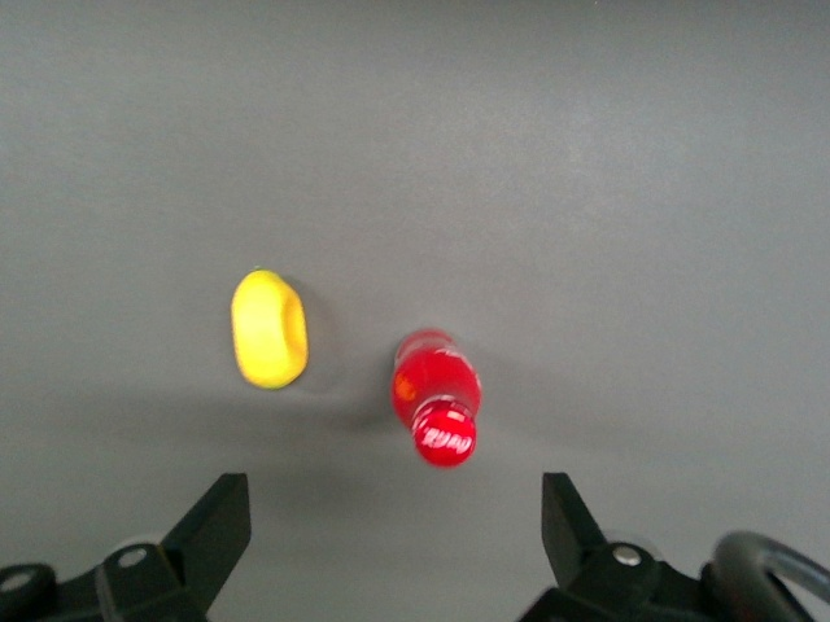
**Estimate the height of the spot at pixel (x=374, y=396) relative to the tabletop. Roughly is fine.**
0 centimeters

